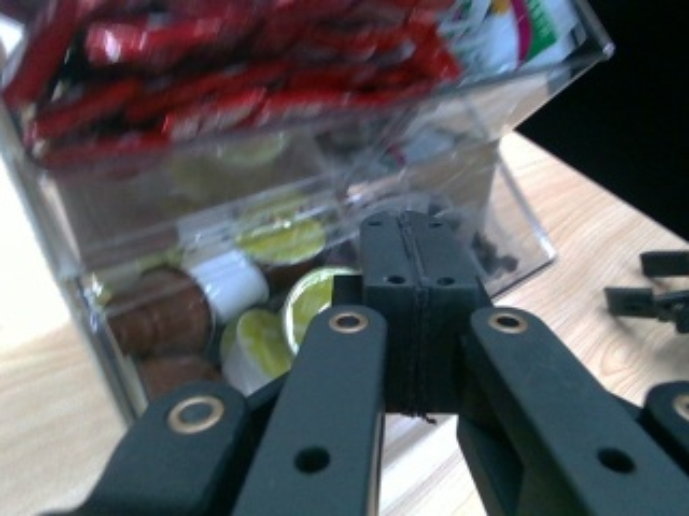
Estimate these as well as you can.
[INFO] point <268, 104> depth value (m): 0.121
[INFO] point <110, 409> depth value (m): 0.278
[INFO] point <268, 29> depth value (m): 0.125
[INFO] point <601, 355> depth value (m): 0.351
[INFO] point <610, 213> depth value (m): 0.488
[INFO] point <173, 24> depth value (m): 0.108
